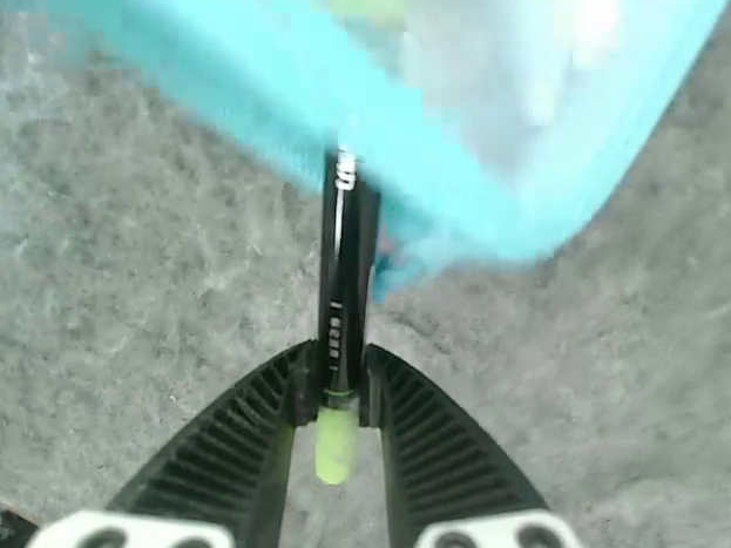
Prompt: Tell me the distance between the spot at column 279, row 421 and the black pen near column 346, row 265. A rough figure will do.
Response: about 4 centimeters

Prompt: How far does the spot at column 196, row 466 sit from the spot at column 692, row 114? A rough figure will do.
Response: about 18 centimeters

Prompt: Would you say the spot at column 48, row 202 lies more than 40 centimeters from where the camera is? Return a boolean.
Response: false

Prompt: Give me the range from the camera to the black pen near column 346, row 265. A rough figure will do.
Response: about 12 centimeters

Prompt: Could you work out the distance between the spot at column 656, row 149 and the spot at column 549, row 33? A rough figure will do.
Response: about 5 centimeters

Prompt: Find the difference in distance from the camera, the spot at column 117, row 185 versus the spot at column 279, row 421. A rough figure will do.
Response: about 7 centimeters

